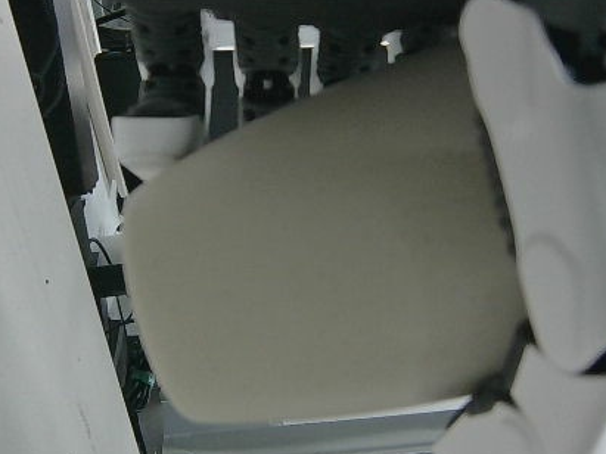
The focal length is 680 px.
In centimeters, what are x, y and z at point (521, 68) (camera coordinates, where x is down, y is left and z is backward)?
(-1.8, -2.5, -7.8)

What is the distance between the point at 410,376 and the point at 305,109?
49 mm

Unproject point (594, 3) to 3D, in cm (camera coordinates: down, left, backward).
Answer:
(-2.3, -3.0, -7.0)

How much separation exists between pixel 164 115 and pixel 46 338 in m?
0.433

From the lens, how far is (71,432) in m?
0.588

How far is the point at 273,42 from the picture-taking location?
155 mm

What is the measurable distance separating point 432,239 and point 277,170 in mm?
28

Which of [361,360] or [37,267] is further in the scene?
[37,267]

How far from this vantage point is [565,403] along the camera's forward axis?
0.090m

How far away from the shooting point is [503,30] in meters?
0.078

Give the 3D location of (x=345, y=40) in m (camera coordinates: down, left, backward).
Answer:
(-0.043, -0.010, -0.155)

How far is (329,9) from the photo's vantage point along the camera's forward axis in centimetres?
10.1

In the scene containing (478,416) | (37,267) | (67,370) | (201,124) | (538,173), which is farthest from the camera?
(67,370)

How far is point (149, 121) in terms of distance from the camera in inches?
5.83

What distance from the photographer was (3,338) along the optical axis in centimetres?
44.0

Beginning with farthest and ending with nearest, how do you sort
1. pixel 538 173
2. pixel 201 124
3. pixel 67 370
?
pixel 67 370
pixel 201 124
pixel 538 173

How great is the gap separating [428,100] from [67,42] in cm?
66.4

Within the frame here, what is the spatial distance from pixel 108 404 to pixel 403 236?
0.698 m

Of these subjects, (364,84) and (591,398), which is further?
(364,84)

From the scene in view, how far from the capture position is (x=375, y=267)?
110 mm

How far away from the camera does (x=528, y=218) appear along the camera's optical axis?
0.083 m

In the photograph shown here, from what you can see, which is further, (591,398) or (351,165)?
(351,165)
